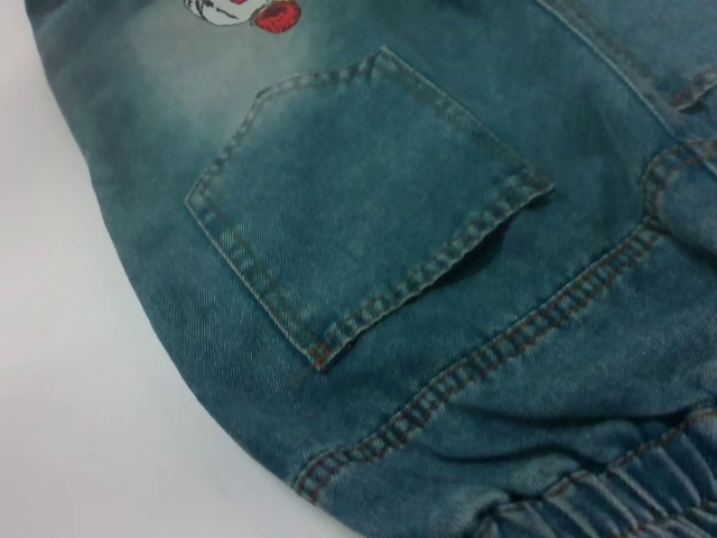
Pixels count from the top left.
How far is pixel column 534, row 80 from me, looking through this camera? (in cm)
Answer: Pixel column 534, row 80 has a depth from the camera of 30.4 centimeters.
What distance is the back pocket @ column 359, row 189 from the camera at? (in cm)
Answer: The back pocket @ column 359, row 189 is at a depth of 29.4 centimeters.
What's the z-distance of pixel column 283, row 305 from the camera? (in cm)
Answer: Along the camera's viewing axis, pixel column 283, row 305 is 27.0 centimeters out.
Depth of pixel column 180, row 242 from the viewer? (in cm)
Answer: By my estimate, pixel column 180, row 242 is 29.8 centimeters from the camera.
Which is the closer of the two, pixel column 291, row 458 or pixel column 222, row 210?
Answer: Of pixel column 291, row 458 and pixel column 222, row 210, nearest the camera position is pixel column 291, row 458.
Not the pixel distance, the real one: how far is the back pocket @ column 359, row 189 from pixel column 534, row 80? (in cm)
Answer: The back pocket @ column 359, row 189 and pixel column 534, row 80 sit about 9.3 centimeters from each other.
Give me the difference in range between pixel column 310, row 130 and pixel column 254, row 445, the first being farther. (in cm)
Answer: Pixel column 310, row 130 is more remote from the camera than pixel column 254, row 445 by 7.8 centimeters.
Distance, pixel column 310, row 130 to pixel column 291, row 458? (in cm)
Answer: Pixel column 310, row 130 and pixel column 291, row 458 are 15.6 centimeters apart.
